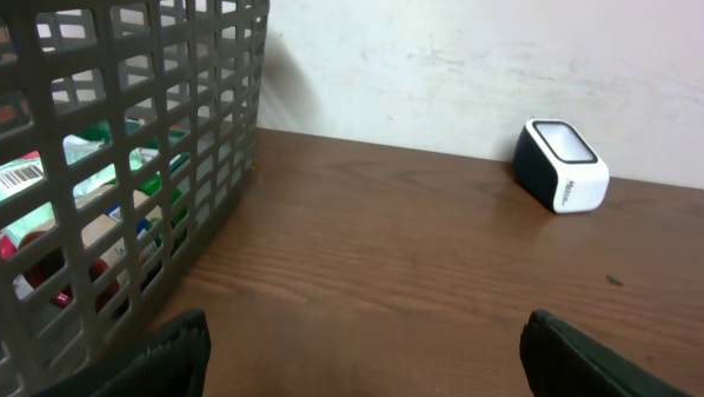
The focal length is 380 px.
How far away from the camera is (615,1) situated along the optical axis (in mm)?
488

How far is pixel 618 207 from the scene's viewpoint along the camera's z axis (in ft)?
1.721

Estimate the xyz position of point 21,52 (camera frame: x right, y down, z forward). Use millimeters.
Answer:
(-108, -48, 127)

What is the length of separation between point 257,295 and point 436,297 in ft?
0.509

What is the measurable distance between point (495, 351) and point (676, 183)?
552mm

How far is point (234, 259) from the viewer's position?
1.157ft

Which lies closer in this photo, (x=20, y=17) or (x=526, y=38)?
(x=20, y=17)

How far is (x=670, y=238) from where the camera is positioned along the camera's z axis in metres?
0.470

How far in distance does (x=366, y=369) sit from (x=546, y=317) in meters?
0.215

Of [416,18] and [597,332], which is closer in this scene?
[597,332]

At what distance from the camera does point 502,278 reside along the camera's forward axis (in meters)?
0.371

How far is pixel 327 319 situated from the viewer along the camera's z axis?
0.307 m

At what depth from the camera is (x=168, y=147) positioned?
0.792 feet

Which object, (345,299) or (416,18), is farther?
(416,18)

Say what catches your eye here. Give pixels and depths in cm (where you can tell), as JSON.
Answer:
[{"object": "barcode label", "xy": [17, 178]}, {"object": "scanner", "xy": [559, 166], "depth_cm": 46.7}, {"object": "basket wall", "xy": [160, 159], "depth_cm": 23.5}]

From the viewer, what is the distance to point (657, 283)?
390 mm

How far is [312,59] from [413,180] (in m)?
0.229

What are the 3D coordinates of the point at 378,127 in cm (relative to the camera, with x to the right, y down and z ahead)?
(4.2, -11.1, 60.1)
